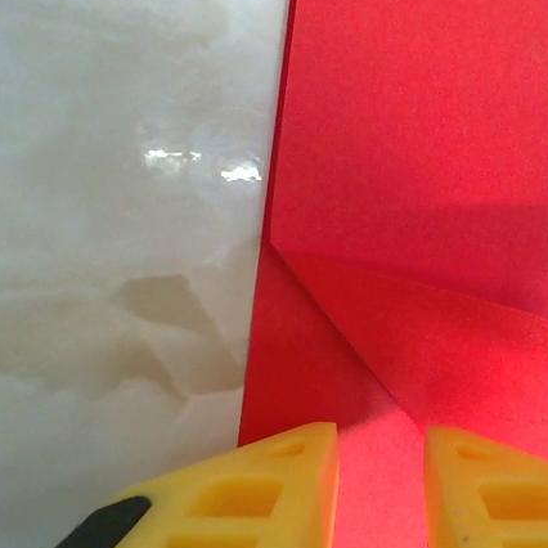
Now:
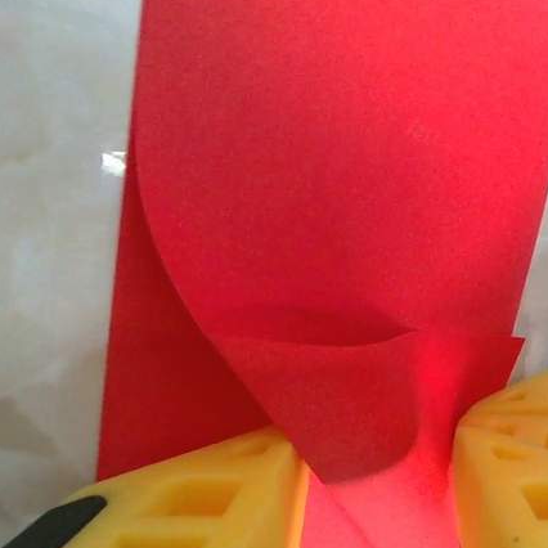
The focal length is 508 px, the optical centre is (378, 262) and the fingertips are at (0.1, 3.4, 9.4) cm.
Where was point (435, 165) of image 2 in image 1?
[547, 85]
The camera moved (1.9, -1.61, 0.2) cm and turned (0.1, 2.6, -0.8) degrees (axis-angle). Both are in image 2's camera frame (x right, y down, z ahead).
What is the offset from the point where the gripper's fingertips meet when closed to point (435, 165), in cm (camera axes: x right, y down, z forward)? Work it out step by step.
Match in image 1: (547, 85)
Lens distortion: small
Without the rotation = (547, 85) rotated by (-0.1, -2.6, 0.8) degrees = (524, 91)
Parallax in x = 524 − 435 = 89 px
Pixels from centre = 524 − 378 = 146 px
Depth = (focal length × move right − pixels from centre × move ahead) / parallax = (508 × 1.9 − 146 × 0.2) / 89 = (965.2 − 29.2) / 89 = 936 / 89 = 10.5 cm
Right of the camera = (x − centre x) × depth / focal length = (435 − 378) × 10.5 / 508 = 1.2 cm
Down from the camera = (y − centre y) × depth / focal length = (165 − 262) × 10.5 / 508 = -2.0 cm
From the fingertips = (right, down, depth) − fingertips = (1.2, -2.0, 10.5) − (0.1, 3.4, 9.4) = (1.1, -5.4, 1.1) cm
Between the fingers? no
